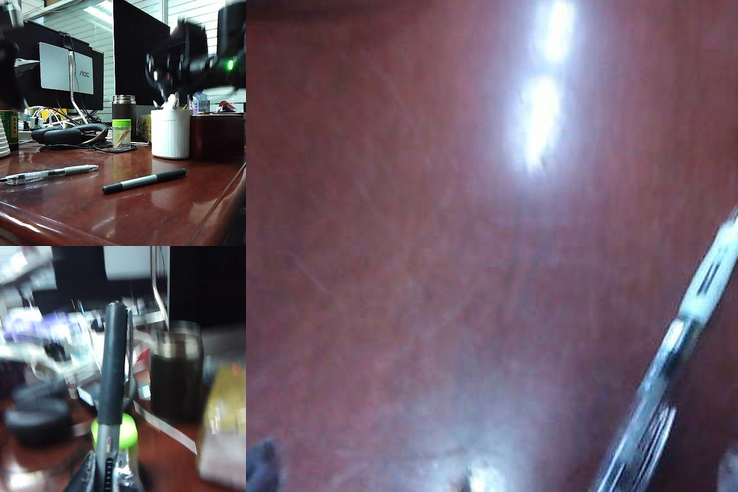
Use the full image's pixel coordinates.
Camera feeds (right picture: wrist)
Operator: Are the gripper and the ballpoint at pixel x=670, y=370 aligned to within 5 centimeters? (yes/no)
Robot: no
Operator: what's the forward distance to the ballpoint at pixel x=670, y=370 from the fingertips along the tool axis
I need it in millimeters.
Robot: 94 millimeters
